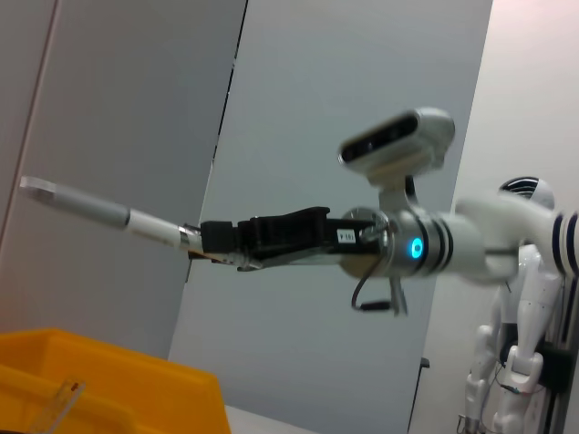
the surface at (474,405) ↔ the surface at (438,311) distance:
46 cm.
more distant: the surface at (403,377) or the surface at (108,300):
The surface at (403,377).
depth reading for the surface at (474,405):
220 cm.
depth reading for the surface at (438,311):
253 cm.
